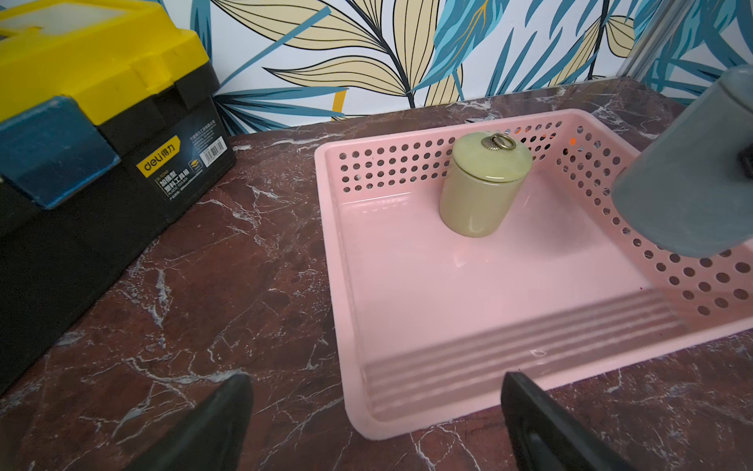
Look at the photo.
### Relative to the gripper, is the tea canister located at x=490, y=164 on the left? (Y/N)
N

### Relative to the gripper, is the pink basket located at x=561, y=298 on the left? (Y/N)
N

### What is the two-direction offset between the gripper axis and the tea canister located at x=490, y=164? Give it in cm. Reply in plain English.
To center the tea canister located at x=490, y=164 on the tool axis, the gripper moves 11.1 centimeters right and 3.0 centimeters up.

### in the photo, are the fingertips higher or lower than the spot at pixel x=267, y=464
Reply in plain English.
The fingertips are higher in the photo.

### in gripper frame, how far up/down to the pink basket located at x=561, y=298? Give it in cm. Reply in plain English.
The up/down offset of the pink basket located at x=561, y=298 from the tool axis, in the end effector's frame, is 9.0 centimeters down.

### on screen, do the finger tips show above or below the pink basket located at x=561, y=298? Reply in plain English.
In the frame, the finger tips are below the pink basket located at x=561, y=298.

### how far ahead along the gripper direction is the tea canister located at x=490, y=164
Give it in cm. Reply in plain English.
Measured along the approach axis, the fingertips are short of the tea canister located at x=490, y=164 by 19.3 centimeters.

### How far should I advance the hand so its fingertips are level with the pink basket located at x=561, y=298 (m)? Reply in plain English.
The forward offset of the pink basket located at x=561, y=298 from the gripper's fingertips along the gripper's pointing direction is 0.152 meters.

